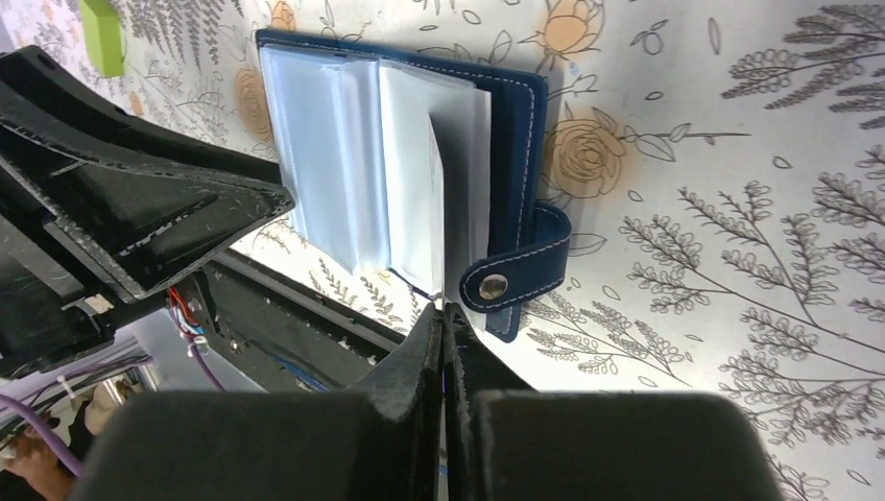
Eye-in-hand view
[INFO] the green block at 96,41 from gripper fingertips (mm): 339
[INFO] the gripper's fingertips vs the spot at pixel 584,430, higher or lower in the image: higher
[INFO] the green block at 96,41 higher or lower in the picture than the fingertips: higher
